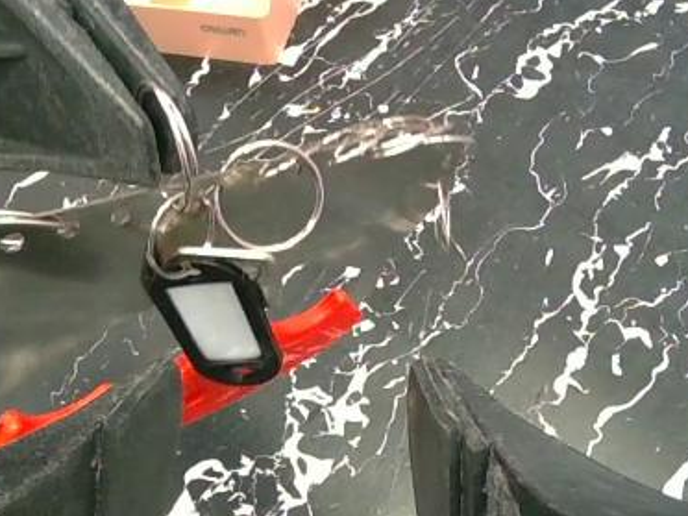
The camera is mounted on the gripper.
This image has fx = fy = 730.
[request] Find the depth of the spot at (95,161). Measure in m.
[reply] It's about 0.139 m away.
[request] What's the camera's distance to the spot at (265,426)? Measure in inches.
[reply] Somewhere near 14.5 in.
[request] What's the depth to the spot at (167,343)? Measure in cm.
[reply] Approximately 39.8 cm.
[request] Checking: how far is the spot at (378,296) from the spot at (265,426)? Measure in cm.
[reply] Roughly 9.2 cm in a straight line.
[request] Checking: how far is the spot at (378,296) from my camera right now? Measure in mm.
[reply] Estimated at 399 mm.
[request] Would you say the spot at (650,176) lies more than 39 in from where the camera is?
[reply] no
